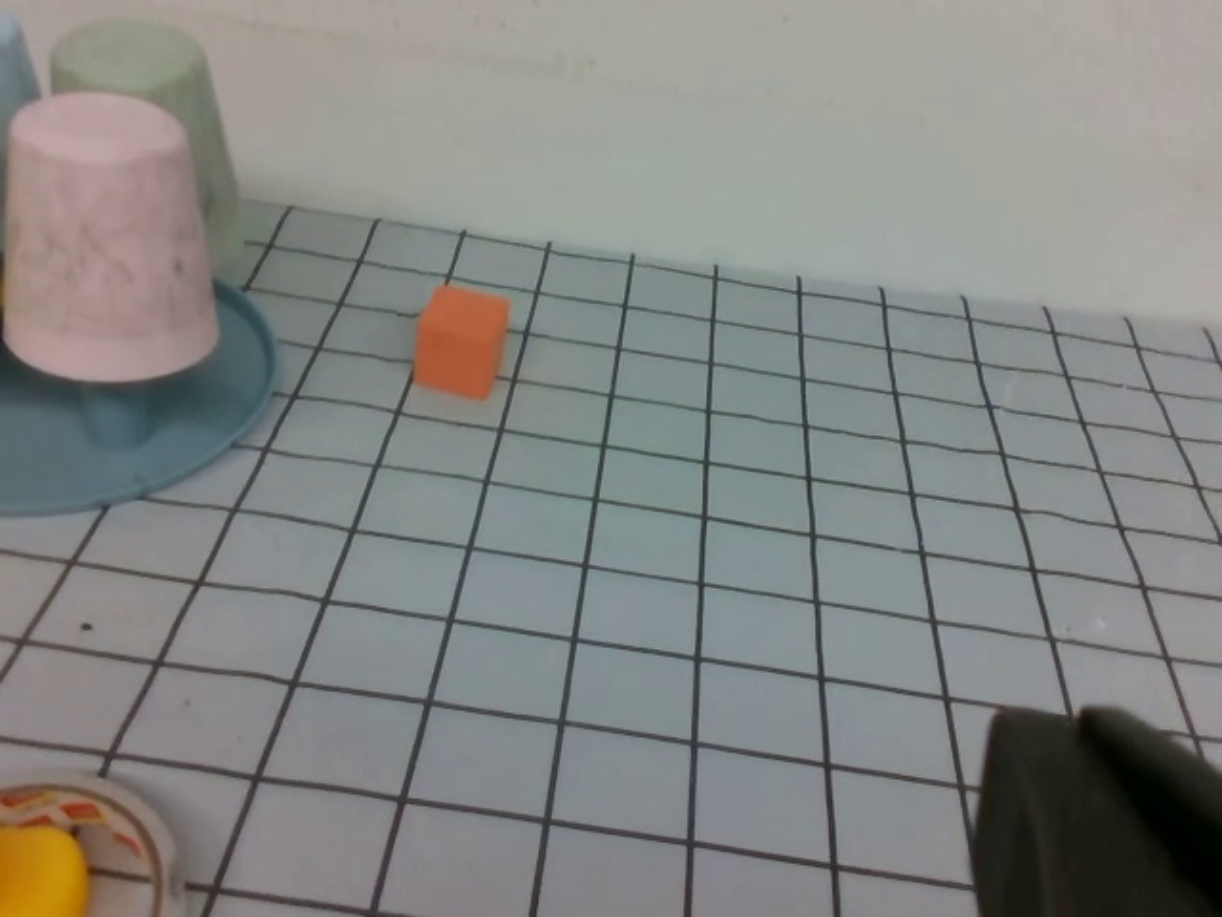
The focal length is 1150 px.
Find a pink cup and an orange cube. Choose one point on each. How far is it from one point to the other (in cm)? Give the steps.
Pink cup: at (107, 276), depth ≈ 41.6 cm
Orange cube: at (461, 335), depth ≈ 54.1 cm
Difference across the image ≈ 11.1 cm
Depth difference = 54.1 - 41.6 = 12.5 cm
Distance = √(difference across the image² + depth difference²) = √(11.1² + 12.5²) = 16.7 cm
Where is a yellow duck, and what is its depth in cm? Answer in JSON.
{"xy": [44, 874], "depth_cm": 32.9}
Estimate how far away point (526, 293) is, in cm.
63.5
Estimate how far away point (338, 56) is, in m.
0.616
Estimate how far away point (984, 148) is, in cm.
62.9
